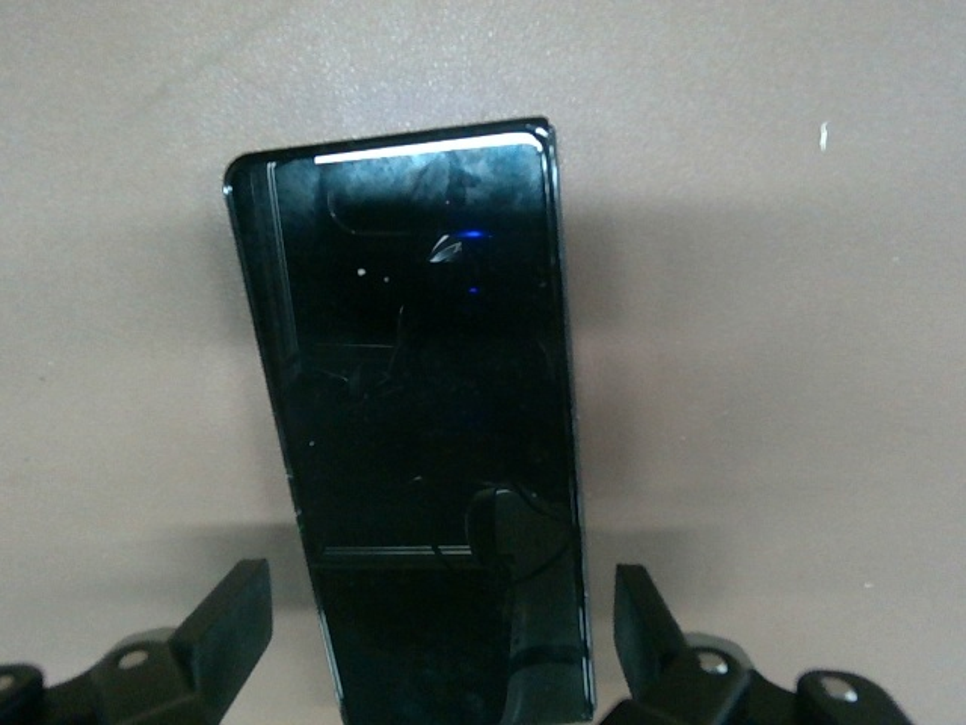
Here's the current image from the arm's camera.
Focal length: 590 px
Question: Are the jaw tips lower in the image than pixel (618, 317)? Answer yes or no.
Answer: Yes

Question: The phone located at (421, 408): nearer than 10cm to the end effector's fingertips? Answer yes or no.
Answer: Yes

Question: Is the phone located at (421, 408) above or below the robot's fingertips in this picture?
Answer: Above

